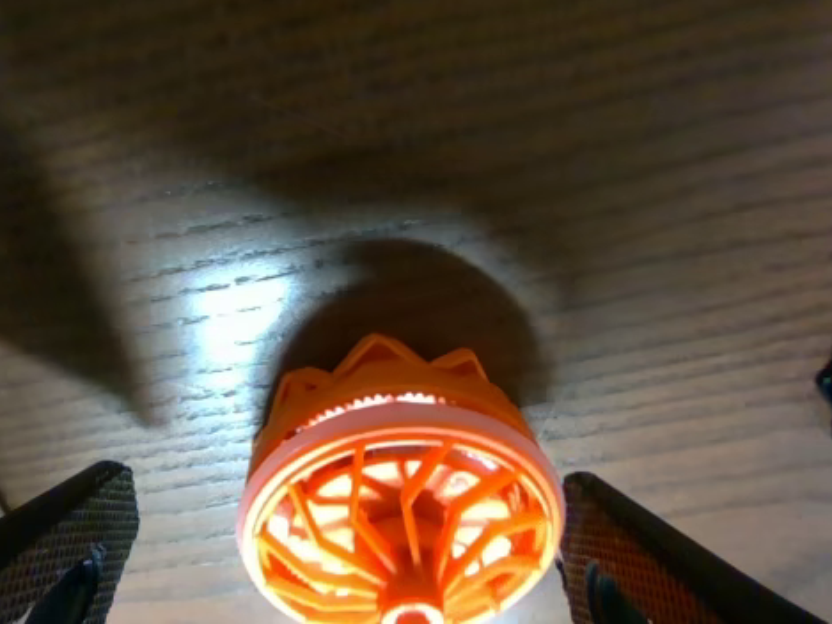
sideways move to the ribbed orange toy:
Right 0.9 cm
